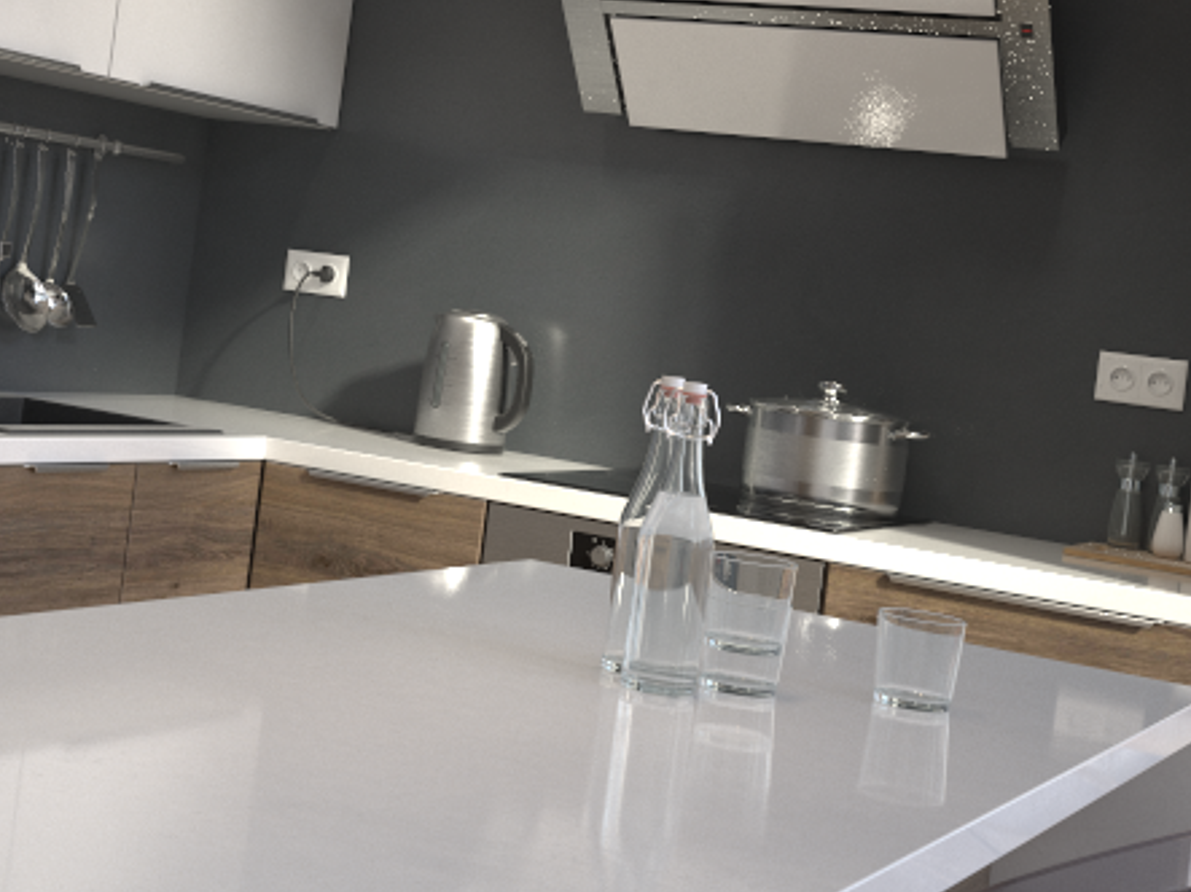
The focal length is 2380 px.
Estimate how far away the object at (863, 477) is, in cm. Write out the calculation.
Opposite edges: (622, 511), (898, 509)
Real size: about 24.4 cm
Apparent size = sqrt((898 - 622)^2 + (511 - 509)^2) = 276 px
Depth = focal length * real size / apparent size = 2380 * 24.4 / 276 = 210.4 cm
